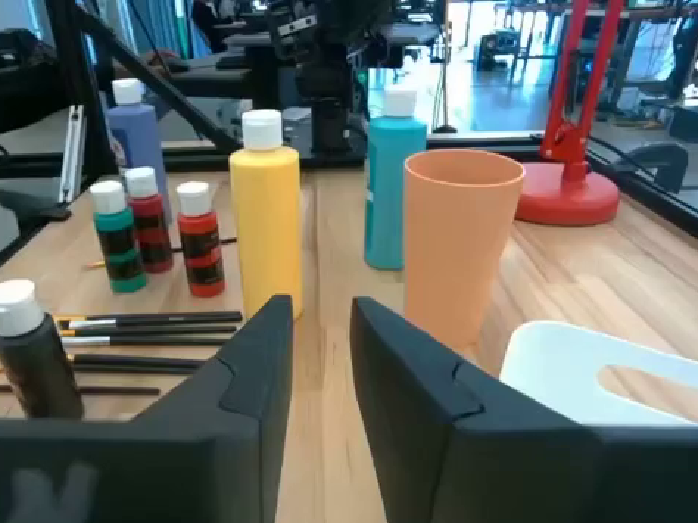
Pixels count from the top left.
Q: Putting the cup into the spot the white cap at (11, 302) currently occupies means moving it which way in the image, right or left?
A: Left
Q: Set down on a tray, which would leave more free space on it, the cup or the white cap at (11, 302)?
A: The white cap
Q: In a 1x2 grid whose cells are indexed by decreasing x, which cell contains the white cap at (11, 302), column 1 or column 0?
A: Column 1
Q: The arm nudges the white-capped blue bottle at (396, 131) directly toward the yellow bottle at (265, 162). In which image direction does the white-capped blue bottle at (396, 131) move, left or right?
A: Left
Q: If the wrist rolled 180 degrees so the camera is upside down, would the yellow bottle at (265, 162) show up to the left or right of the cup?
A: Right
